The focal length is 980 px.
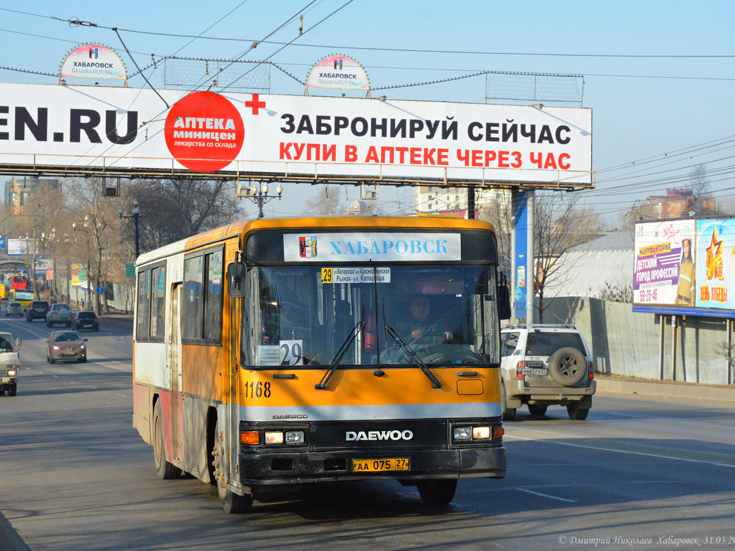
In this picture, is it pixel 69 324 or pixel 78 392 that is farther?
pixel 69 324

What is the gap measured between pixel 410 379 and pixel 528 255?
98.6 ft

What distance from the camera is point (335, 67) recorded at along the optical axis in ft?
120

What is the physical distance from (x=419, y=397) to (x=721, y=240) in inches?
978

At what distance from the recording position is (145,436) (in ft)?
42.2

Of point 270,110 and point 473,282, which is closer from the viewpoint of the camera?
point 473,282

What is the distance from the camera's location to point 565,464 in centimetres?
1239

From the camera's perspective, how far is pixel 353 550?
7499 mm

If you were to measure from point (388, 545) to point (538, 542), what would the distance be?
1170mm

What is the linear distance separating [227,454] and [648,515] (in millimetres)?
3783

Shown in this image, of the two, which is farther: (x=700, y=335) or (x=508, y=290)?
(x=700, y=335)

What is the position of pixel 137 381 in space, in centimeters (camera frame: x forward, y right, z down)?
(1360, -319, 148)

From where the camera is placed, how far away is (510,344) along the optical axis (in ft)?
64.1

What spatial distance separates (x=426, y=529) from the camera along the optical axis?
8.31 meters

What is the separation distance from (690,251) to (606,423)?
50.1ft

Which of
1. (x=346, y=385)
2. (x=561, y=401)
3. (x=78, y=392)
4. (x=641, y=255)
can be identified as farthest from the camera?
(x=641, y=255)

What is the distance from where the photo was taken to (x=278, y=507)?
957 centimetres

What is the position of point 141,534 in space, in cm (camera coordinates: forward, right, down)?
(835, -193, 220)

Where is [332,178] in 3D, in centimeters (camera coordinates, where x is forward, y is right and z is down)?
(3564, -127, -351)

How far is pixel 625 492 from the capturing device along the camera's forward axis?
10.1 meters

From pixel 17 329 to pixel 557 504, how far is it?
220 feet

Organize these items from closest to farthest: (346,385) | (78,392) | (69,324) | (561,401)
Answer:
1. (346,385)
2. (561,401)
3. (78,392)
4. (69,324)

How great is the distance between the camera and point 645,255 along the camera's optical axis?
114ft
